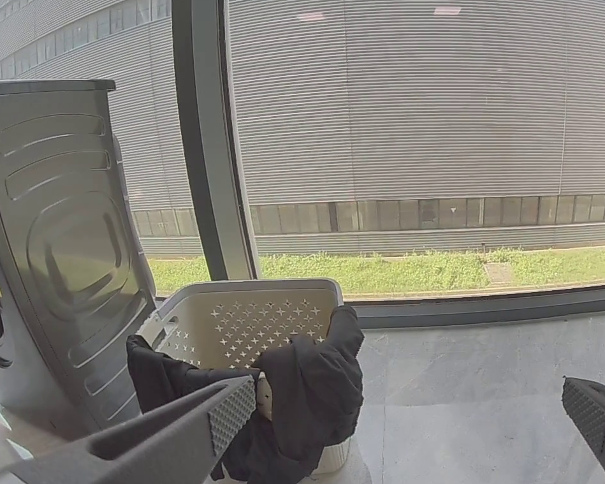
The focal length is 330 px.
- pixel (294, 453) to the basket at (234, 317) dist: 327 mm.
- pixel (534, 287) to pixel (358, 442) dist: 699 mm.
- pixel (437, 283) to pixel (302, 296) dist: 474 mm.
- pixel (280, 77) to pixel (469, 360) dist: 915 mm.
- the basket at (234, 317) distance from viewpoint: 735 mm.
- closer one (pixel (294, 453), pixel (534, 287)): Pixel (294, 453).
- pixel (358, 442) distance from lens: 669 mm.
